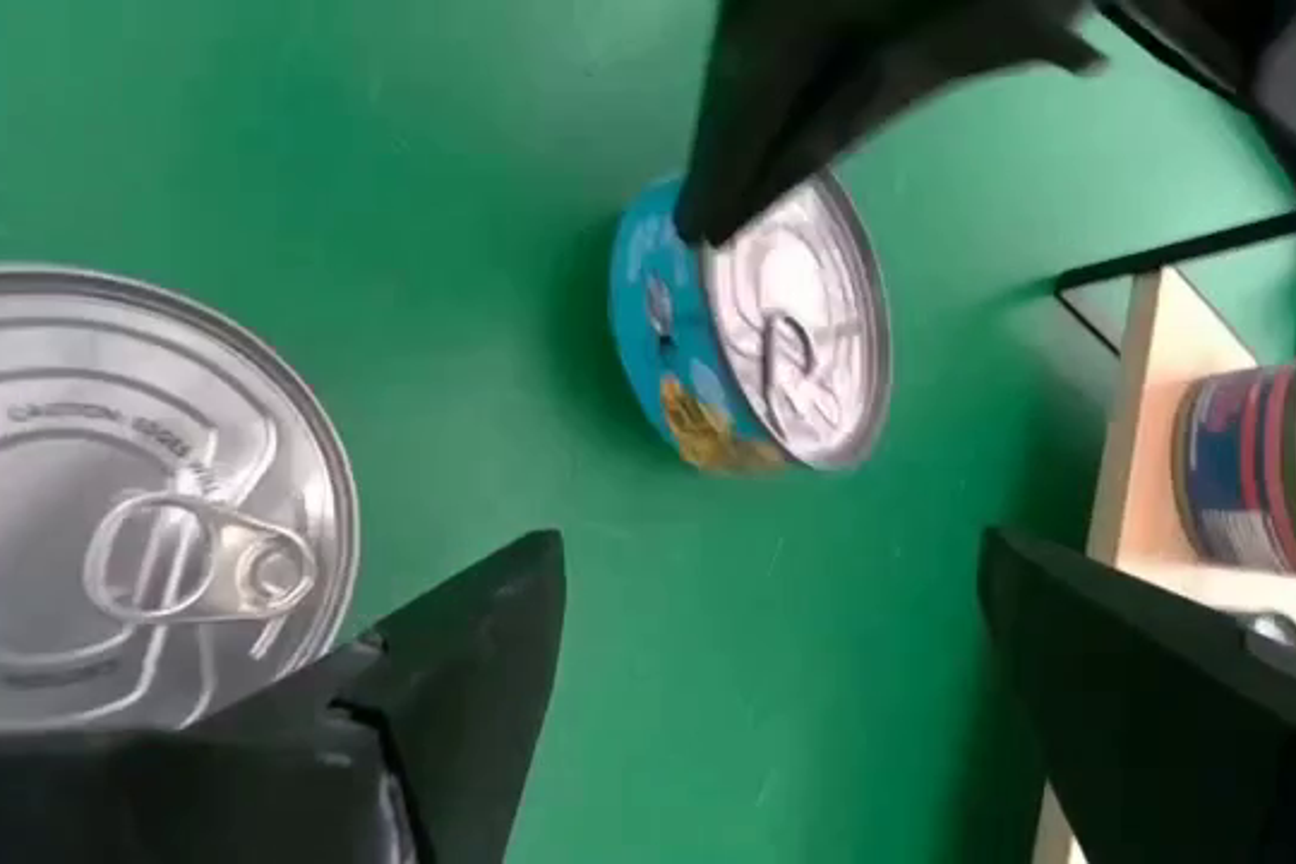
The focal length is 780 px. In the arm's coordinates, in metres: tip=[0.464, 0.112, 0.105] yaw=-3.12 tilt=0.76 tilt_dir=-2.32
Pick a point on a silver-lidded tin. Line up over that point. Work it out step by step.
Silver-lidded tin: pixel (114, 490)
Where the gripper would land: (505, 558)
Gap right in the image ≈ -0.080 m
Gap up in the image ≈ 0.012 m
Image right, in the arm's axes = (cos(yaw), sin(yaw)) = (cos(-3.12), sin(-3.12)) = (-1.000, -0.022)
Image up, in the arm's axes = (-sin(yaw), cos(yaw)) = (0.022, -1.000)
Move = gap right * image right + gap up * image up = -0.080 * (-1.000, -0.022) + 0.012 * (0.022, -1.000) = (0.080, -0.010) m
Target = tip + move = (0.464, 0.112) + (0.080, -0.010) = (0.544, 0.102) m
Length of the move = sqrt(0.080^2 + (-0.010)^2) = 0.081 m
Lined up before moving (within 0.02 m)? 0.081 >= 0.02, so no
